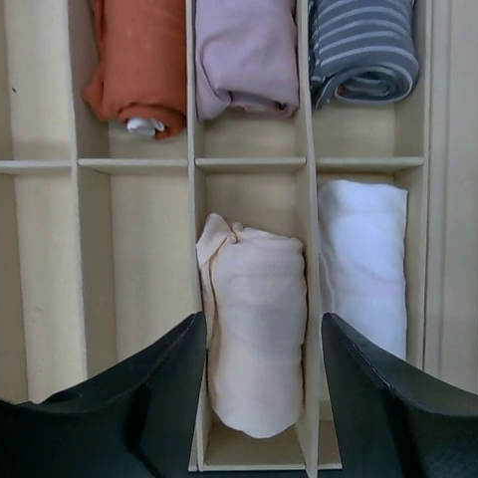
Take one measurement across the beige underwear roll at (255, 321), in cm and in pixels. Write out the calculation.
Physical size ≈ 10.7 cm
Opposite edges: (248, 227), (265, 438)
Size in pixels = sqrt((265 - 248)^2 + (438 - 227)^2) = 212 px
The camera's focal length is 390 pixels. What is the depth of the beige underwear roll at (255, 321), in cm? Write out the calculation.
Distance = focal length * physical size / size in pixels = 390 * 10.7 / 212 = 19.7 cm
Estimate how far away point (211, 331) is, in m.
0.20
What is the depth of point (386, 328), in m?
0.20
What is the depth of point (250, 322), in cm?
18.8
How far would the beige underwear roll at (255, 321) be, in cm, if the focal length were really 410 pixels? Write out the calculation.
Distance = focal length * physical size / size in pixels = 410 * 10.7 / 212 = 20.7 cm
